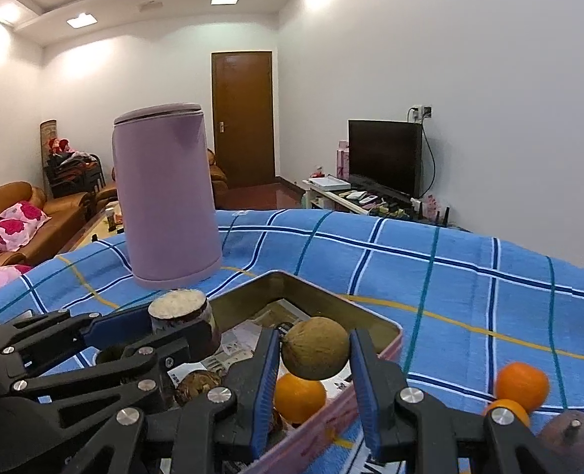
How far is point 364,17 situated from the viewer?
75.85 inches

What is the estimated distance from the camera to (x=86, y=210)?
2764mm

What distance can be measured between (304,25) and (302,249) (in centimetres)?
355.9

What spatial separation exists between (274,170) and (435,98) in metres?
3.190

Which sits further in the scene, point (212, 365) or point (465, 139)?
point (465, 139)

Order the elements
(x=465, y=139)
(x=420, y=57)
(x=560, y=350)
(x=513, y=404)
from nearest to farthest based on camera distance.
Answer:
(x=513, y=404), (x=560, y=350), (x=465, y=139), (x=420, y=57)

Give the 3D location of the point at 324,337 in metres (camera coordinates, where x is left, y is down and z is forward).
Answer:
(-0.012, 0.037, 0.110)

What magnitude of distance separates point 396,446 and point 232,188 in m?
4.415

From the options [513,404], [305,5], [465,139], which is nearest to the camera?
[513,404]

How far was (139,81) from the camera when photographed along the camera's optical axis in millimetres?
3485

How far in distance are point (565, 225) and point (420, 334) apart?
3.920 ft

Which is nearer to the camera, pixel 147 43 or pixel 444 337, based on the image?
pixel 444 337

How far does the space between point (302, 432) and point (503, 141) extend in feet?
4.957

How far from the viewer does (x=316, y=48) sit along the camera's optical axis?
2.783 meters

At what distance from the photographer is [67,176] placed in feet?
9.800

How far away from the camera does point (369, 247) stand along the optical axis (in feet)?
1.191

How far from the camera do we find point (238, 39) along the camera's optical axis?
3.722 metres

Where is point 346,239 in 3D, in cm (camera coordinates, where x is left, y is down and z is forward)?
(-6.8, 0.3, 38.0)

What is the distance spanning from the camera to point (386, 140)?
1804 millimetres

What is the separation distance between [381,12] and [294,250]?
2225mm

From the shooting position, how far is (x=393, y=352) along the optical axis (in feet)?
0.653

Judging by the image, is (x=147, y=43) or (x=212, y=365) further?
(x=147, y=43)

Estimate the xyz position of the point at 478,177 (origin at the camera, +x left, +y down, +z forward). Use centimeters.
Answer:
(-93.7, -32.0, 133.3)
